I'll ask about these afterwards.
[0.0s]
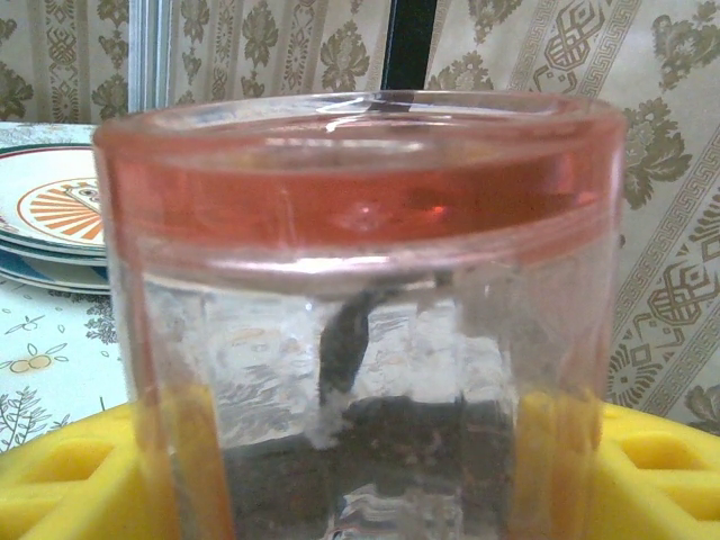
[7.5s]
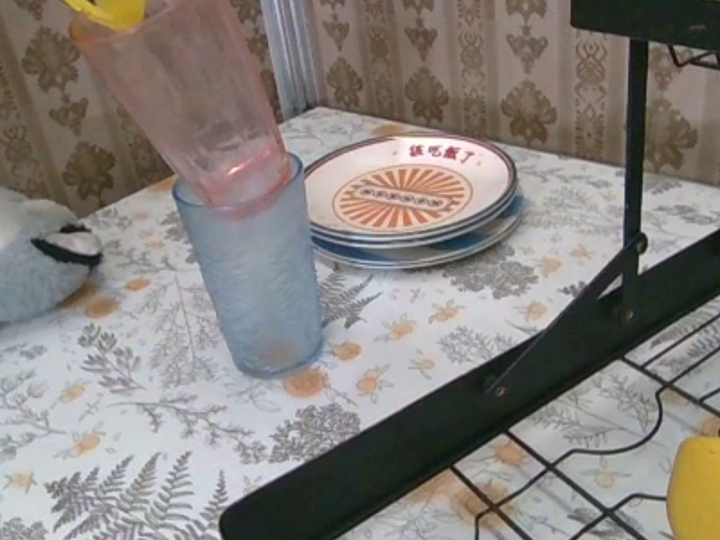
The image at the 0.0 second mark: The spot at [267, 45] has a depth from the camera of 50.3 cm.
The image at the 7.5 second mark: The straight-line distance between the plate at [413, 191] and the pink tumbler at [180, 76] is 32.3 cm.
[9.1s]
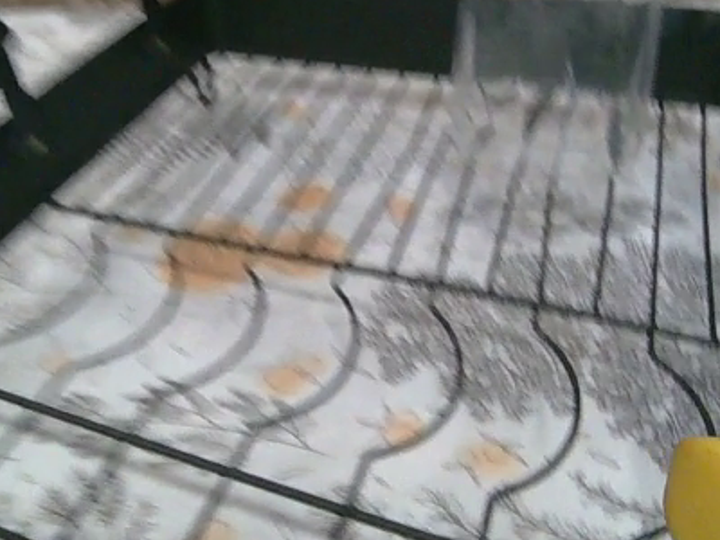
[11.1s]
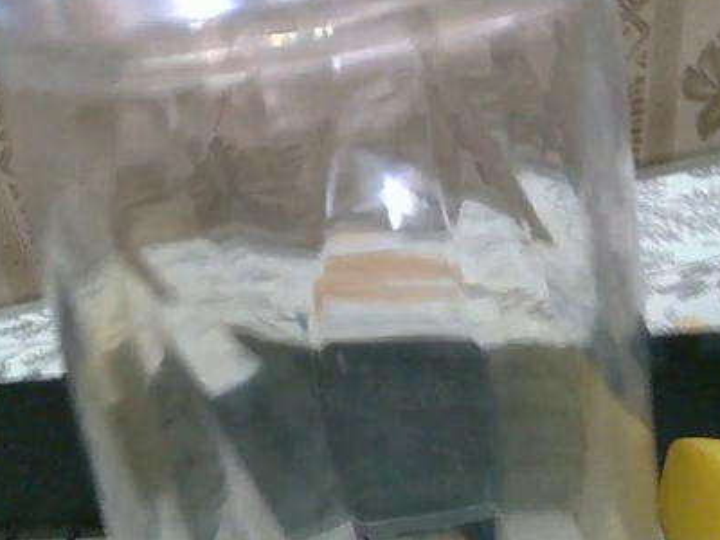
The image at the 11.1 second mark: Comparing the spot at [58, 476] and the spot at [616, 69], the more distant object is the spot at [616, 69].
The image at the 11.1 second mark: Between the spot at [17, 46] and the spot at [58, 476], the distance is 17.8 cm.
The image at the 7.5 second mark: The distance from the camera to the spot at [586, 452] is 40.0 cm.
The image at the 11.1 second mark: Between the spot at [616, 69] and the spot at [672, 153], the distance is 7.6 cm.
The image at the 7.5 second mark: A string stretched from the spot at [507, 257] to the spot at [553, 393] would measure 19.0 cm.
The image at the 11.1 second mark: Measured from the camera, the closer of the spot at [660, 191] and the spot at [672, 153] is the spot at [660, 191].
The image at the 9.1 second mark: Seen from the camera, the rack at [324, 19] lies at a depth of 35.9 cm.
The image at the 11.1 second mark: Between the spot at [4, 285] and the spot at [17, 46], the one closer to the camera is the spot at [17, 46].
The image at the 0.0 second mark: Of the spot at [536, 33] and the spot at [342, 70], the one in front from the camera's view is the spot at [536, 33].
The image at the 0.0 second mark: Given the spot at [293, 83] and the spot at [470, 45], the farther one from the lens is the spot at [293, 83].
